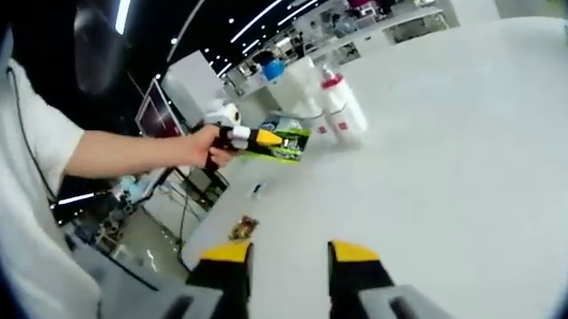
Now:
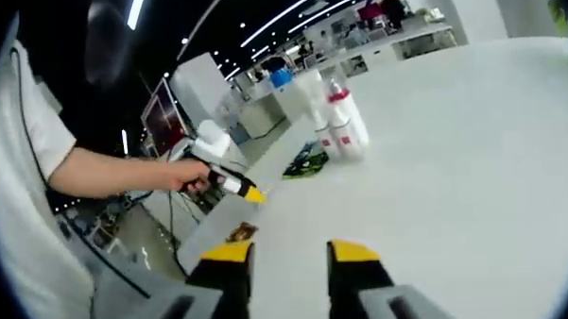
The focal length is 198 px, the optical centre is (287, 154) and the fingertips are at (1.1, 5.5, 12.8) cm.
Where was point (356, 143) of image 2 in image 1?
[354, 129]
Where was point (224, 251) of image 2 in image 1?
[223, 251]
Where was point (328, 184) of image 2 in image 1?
[327, 172]
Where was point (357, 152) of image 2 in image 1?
[355, 138]
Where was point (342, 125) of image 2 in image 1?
[338, 110]
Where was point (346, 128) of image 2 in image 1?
[342, 114]
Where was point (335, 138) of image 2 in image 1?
[331, 124]
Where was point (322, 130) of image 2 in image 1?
[318, 117]
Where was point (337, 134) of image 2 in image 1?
[334, 120]
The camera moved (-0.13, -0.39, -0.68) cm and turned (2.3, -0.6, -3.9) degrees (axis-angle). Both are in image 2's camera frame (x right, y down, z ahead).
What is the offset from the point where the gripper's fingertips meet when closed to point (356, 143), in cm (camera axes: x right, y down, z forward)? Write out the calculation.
Match in image 1: (354, 129)
Lens distortion: small
With the camera's turn undone = (354, 129) rotated by (-2.3, 0.6, 3.9) degrees = (357, 142)
Parallax in x = 357 - 356 = 1 px, too small to triangulate
Estimated depth ~ 34.9 cm
Right of the camera ~ 12.7 cm
Down from the camera ~ -2.0 cm
From the fingertips = (right, down, depth) - fingertips = (12.7, -2.0, 34.9) - (1.1, 5.5, 12.8) = (11.6, -7.5, 22.1) cm
Between the fingers? no
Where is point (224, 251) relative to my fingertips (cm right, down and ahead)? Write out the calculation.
Match in image 1: (223, 251)
Lens distortion: too large to triangulate
Estimated depth ~ 9.2 cm
Right of the camera ~ -3.3 cm
Down from the camera ~ 5.1 cm
From the fingertips = (right, down, depth) - fingertips = (-3.3, 5.1, 9.2) - (1.1, 5.5, 12.8) = (-4.4, -0.4, -3.6) cm
Between the fingers? maybe
